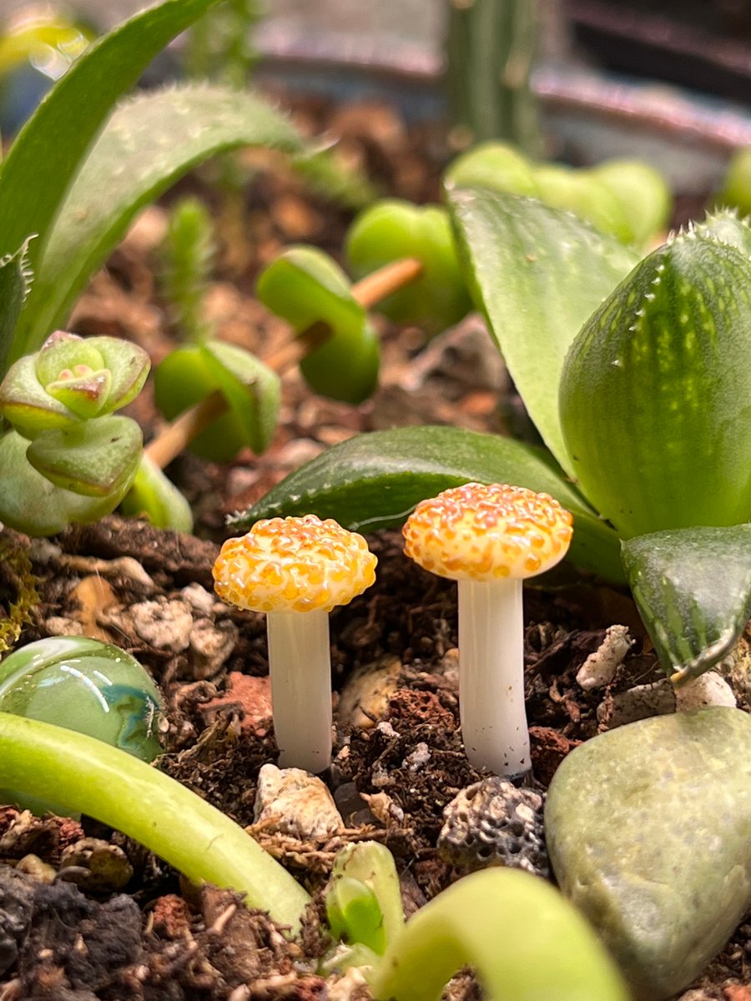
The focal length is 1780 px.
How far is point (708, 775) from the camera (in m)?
0.157
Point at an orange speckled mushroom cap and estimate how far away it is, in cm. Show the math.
Pixel: (487, 531)
Edge pixels: (404, 534), (570, 530)
Apparent size = sqrt((570 - 404)^2 + (534 - 530)^2) = 166 px
Actual size ≈ 1.5 cm
Distance = focal length * actual size / apparent size = 1780 * 1.5 / 166 = 16.1 cm
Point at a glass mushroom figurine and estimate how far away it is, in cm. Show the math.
Pixel: (490, 601)
Edge pixels: (486, 485), (497, 774)
Apparent size = sqrt((497 - 486)^2 + (774 - 485)^2) = 289 px
Actual size ≈ 2.6 cm
Distance = focal length * actual size / apparent size = 1780 * 2.6 / 289 = 16.0 cm
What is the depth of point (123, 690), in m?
0.170
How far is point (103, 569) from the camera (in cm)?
19.2
